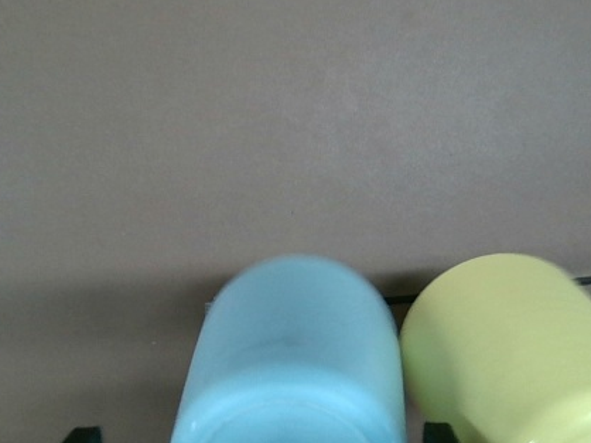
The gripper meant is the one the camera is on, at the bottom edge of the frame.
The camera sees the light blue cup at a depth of 132 millimetres.
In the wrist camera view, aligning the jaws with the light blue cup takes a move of 8 millimetres to the right and 17 millimetres up.
